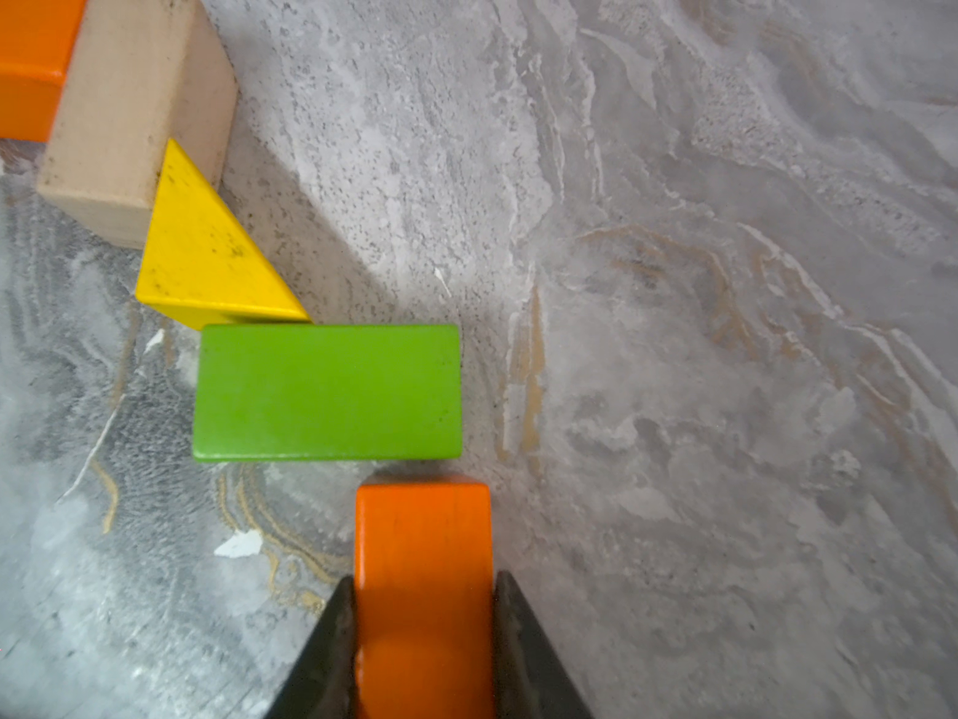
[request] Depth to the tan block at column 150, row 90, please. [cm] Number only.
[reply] 10.7
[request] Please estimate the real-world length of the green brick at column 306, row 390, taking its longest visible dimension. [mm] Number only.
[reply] 60
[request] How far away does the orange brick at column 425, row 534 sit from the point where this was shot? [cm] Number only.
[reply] 8.4
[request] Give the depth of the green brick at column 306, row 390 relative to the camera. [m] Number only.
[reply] 0.095
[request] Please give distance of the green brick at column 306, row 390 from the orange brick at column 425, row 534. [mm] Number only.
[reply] 40
